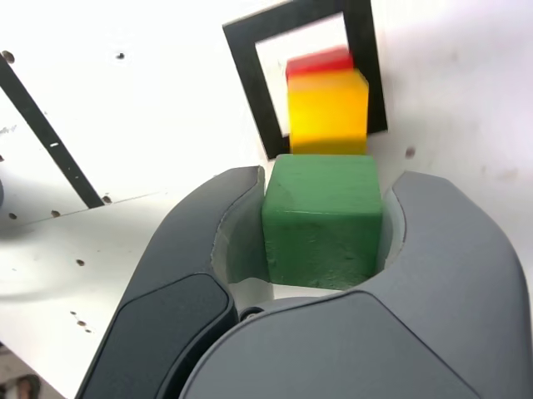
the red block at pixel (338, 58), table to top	0.042 m
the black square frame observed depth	0.225 m
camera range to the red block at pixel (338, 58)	0.195 m
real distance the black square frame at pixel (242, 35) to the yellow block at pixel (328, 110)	0.103 m
